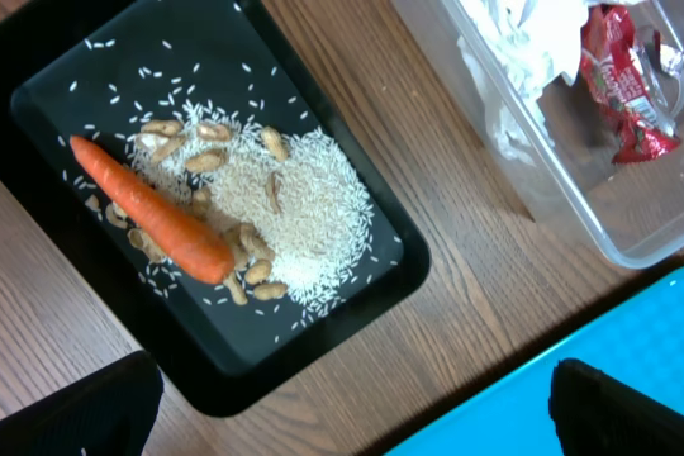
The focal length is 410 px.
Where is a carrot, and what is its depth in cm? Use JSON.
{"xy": [185, 238], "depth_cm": 26.2}
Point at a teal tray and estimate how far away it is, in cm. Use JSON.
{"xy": [673, 342], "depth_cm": 32.8}
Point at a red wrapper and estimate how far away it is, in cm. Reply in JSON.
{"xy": [616, 67], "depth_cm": 25.3}
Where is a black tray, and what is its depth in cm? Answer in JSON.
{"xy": [222, 380], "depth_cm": 30.4}
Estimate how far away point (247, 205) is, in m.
0.287
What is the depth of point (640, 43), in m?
0.289
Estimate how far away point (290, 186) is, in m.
0.288
